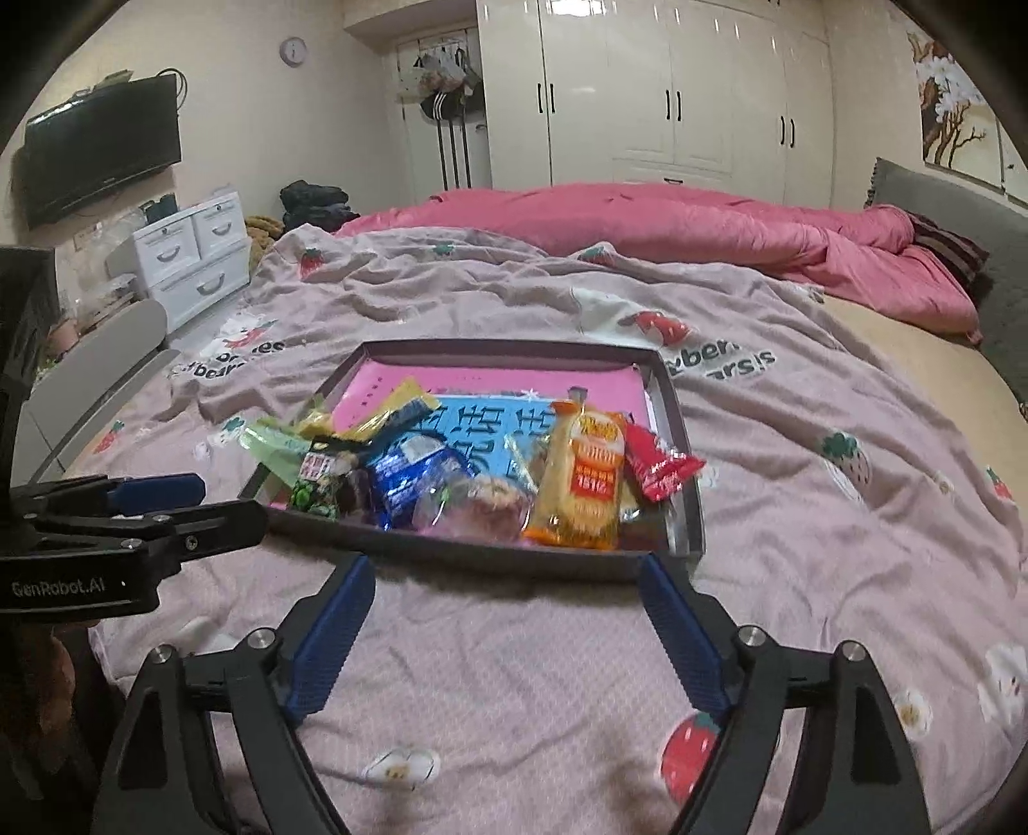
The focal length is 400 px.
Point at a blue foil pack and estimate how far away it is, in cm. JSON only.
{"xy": [419, 462], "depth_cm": 25.6}
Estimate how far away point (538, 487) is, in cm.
23.3
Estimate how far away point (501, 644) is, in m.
0.189
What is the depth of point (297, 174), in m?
1.691
